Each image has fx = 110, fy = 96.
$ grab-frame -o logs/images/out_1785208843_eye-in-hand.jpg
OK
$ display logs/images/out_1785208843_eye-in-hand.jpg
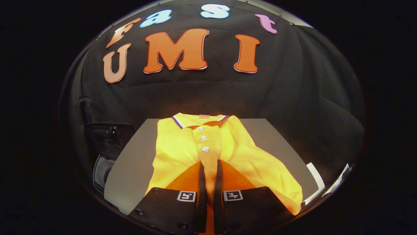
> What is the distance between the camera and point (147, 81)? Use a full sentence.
The z-distance from the camera to point (147, 81) is 0.555 metres.
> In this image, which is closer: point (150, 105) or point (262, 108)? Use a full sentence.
Of point (150, 105) and point (262, 108), the shallower in depth is point (150, 105).
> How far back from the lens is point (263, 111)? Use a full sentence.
The camera sees point (263, 111) at a depth of 0.818 metres.
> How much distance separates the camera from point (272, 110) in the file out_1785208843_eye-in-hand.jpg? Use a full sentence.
As far as I can tell, point (272, 110) in the file out_1785208843_eye-in-hand.jpg is 0.827 metres from the camera.
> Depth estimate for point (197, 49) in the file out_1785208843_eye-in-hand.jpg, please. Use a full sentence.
Relative to the camera, point (197, 49) in the file out_1785208843_eye-in-hand.jpg sits at a depth of 0.499 metres.
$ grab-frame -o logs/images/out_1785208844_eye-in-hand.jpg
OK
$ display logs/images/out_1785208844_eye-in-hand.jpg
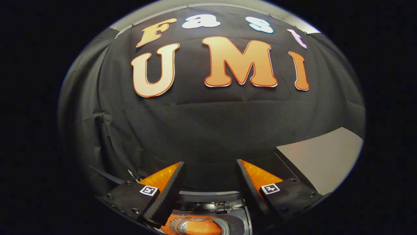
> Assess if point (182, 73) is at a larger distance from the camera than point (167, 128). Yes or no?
no
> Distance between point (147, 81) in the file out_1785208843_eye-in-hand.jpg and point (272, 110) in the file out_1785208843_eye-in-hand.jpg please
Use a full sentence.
The direct distance between point (147, 81) in the file out_1785208843_eye-in-hand.jpg and point (272, 110) in the file out_1785208843_eye-in-hand.jpg works out to 1.000 metres.
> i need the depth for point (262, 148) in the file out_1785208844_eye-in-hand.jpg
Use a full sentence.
Relative to the camera, point (262, 148) in the file out_1785208844_eye-in-hand.jpg sits at a depth of 0.561 metres.
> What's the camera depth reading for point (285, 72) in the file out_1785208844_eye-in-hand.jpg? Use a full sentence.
From the lens, point (285, 72) in the file out_1785208844_eye-in-hand.jpg is about 0.456 metres away.
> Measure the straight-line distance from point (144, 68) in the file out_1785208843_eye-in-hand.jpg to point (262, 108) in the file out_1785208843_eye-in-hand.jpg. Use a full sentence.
Point (144, 68) in the file out_1785208843_eye-in-hand.jpg and point (262, 108) in the file out_1785208843_eye-in-hand.jpg sit about 0.928 metres from each other.
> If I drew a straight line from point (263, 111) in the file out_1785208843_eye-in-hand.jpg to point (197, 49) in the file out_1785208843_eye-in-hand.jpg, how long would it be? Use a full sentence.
Point (197, 49) in the file out_1785208843_eye-in-hand.jpg lies at a distance from point (263, 111) in the file out_1785208843_eye-in-hand.jpg of about 0.727 metres.
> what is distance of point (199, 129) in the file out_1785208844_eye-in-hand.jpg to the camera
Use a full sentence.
The scene depth at point (199, 129) in the file out_1785208844_eye-in-hand.jpg is 0.542 metres.
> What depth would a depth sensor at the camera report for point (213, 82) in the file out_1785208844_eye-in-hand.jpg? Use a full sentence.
The distance from the camera to point (213, 82) in the file out_1785208844_eye-in-hand.jpg is 0.476 metres.
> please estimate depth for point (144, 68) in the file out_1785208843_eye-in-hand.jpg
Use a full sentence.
The camera is separated from point (144, 68) in the file out_1785208843_eye-in-hand.jpg by 0.500 metres.
